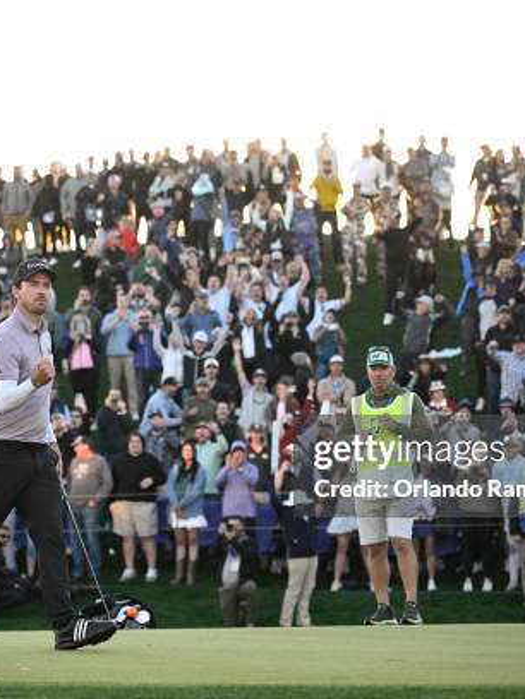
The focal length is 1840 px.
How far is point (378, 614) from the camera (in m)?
12.977
